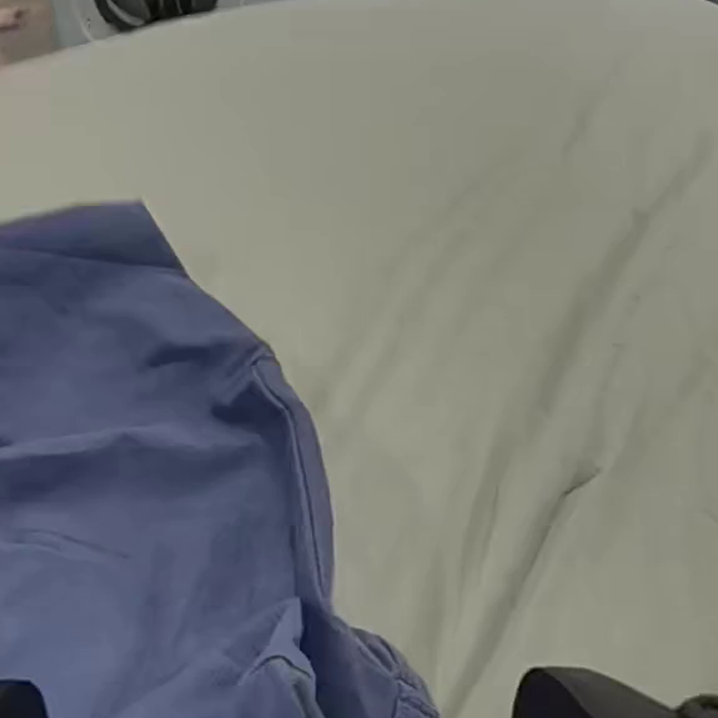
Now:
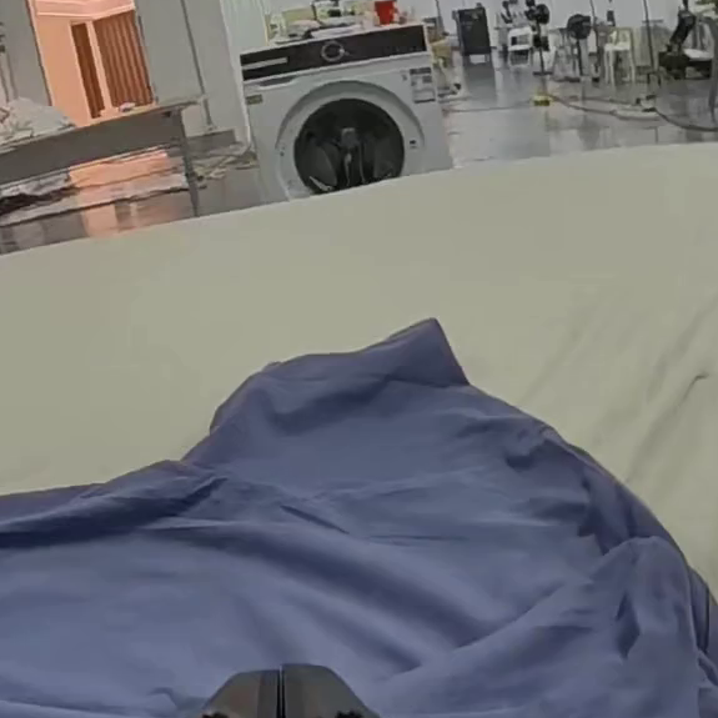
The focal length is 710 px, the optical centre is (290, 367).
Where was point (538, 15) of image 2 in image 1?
out of view
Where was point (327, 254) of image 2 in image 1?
[35, 150]
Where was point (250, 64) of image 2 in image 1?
out of view
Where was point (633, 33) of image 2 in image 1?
out of view
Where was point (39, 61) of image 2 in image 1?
out of view
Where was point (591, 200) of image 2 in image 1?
[420, 55]
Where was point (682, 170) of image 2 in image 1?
[549, 14]
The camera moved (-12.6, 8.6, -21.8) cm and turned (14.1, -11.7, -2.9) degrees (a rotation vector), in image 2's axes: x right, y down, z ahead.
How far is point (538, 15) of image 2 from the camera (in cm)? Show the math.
Match in image 1: out of view, so can't triangulate
Depth by eye ≈ 696.9 cm
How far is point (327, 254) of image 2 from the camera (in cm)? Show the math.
Match in image 1: (35, 150)
Lens distortion: too large to triangulate
Depth by eye ≈ 80.0 cm
